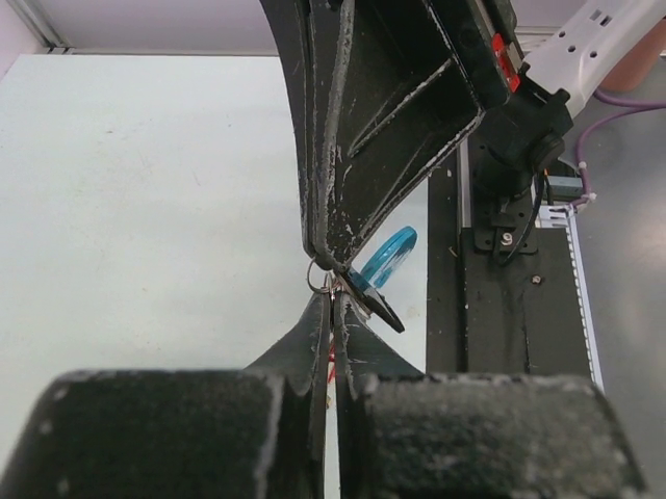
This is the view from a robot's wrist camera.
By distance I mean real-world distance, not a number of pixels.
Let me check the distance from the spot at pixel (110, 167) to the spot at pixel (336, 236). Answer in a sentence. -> Going straight from the spot at pixel (110, 167) to the spot at pixel (336, 236) covers 0.554 meters.
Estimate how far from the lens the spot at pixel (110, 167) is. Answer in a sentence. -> The spot at pixel (110, 167) lies at roughly 0.568 meters from the camera.
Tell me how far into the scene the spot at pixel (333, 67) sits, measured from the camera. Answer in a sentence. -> The estimated depth of the spot at pixel (333, 67) from the camera is 0.123 meters.
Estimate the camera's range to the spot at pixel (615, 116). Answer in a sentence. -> The camera is separated from the spot at pixel (615, 116) by 0.540 meters.
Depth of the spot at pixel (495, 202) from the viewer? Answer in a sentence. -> The spot at pixel (495, 202) has a depth from the camera of 0.478 meters.
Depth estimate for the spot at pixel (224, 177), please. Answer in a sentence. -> The z-distance from the camera to the spot at pixel (224, 177) is 0.546 meters.
